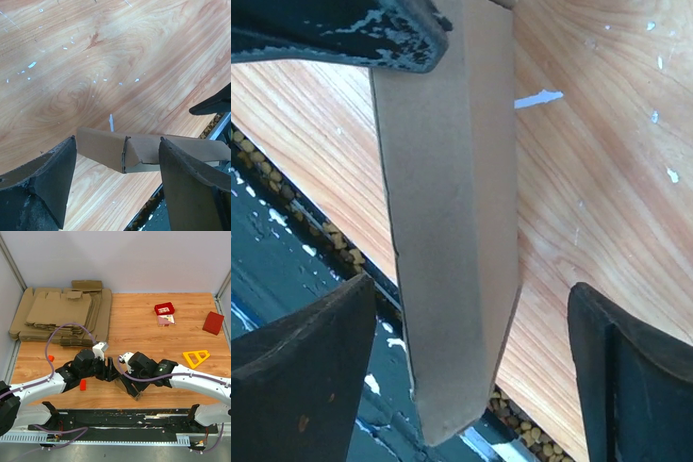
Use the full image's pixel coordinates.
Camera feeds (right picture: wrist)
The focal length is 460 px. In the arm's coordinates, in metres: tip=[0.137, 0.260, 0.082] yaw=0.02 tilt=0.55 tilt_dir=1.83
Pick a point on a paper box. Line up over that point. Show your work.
Paper box: at (451, 223)
Going straight down, the gripper lands at: (470, 286)
Gap right in the picture ≈ 0.000 m
Gap up in the picture ≈ 0.028 m
Picture right, in the arm's axes = (cos(yaw), sin(yaw)) = (cos(0.02), sin(0.02)) = (1.000, 0.020)
Picture up, in the arm's axes = (-sin(yaw), cos(yaw)) = (-0.020, 1.000)
Move = gap right × picture right + gap up × picture up = 0.000 × (1.000, 0.020) + 0.028 × (-0.020, 1.000) = (-0.001, 0.028) m
New position = tip + move = (0.137, 0.260) + (-0.001, 0.028) = (0.136, 0.288) m
Distance to move = √((-0.001)² + 0.028²) = 0.028 m
Lined up before the move (within 0.02 m)? 0.028 ≥ 0.02, so no
